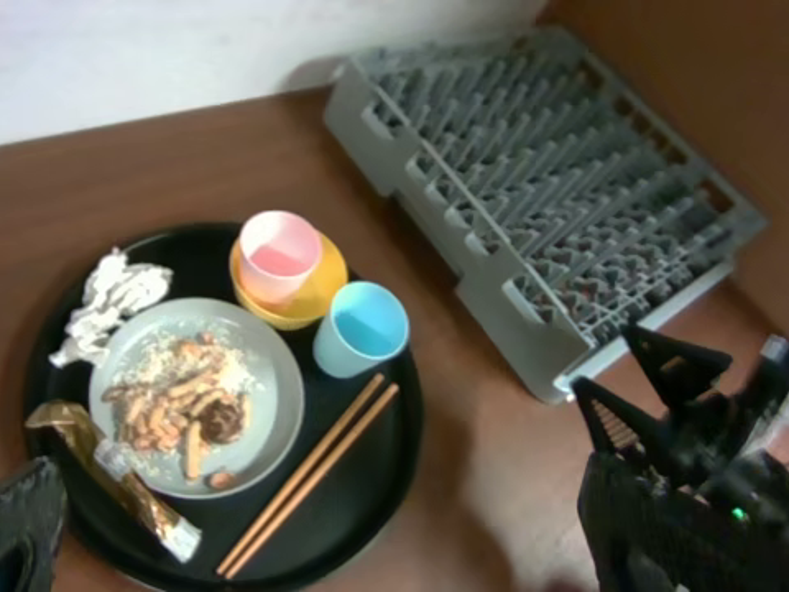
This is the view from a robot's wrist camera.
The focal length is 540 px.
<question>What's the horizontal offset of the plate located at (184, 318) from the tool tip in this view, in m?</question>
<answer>left 0.14 meters</answer>
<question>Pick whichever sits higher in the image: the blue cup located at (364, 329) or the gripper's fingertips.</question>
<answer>the blue cup located at (364, 329)</answer>
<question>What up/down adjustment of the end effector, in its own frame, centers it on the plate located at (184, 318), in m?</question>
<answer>down 0.17 meters</answer>
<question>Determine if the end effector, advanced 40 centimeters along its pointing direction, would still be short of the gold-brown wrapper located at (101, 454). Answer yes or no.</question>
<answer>no</answer>
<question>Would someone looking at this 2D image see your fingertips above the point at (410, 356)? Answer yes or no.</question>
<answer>no</answer>
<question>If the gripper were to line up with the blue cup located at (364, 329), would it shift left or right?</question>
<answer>right</answer>
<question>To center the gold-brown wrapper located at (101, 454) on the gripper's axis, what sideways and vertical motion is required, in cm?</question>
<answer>left 17 centimeters, down 22 centimeters</answer>
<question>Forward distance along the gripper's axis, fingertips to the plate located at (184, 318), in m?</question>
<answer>0.39 meters</answer>
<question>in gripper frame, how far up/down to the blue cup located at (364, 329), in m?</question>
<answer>down 0.19 meters</answer>
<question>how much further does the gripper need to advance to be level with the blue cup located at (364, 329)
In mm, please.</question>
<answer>394 millimeters</answer>
